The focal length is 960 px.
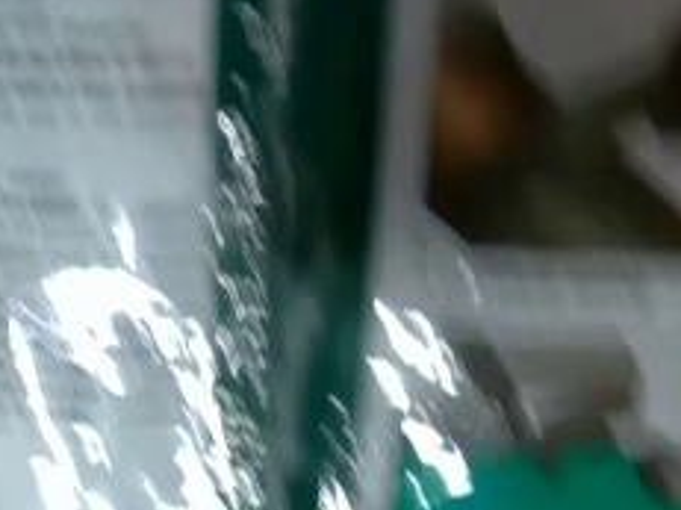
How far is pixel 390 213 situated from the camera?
13.7cm

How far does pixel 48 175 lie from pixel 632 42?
79 millimetres

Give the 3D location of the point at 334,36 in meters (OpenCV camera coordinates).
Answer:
(-0.001, -0.028, 0.129)

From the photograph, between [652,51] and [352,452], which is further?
[352,452]

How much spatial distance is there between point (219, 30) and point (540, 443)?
0.247ft

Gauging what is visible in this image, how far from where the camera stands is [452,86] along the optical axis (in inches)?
5.16

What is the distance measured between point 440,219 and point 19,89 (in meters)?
0.062

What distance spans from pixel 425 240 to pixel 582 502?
47 millimetres

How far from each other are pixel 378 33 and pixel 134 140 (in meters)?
0.036

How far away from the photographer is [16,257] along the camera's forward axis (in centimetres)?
14.4

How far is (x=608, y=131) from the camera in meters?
0.132

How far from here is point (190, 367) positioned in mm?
148

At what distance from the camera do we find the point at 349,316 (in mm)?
143

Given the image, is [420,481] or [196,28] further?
[420,481]

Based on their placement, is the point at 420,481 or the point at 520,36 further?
the point at 420,481

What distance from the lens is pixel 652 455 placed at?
14.8 cm

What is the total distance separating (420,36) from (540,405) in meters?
0.055

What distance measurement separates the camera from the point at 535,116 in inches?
5.19

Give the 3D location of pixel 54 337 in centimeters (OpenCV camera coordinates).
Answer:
(-4.6, 1.3, 14.8)

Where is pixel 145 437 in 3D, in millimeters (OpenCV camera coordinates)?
(-32, 30, 153)

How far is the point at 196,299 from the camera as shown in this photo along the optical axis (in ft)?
0.473
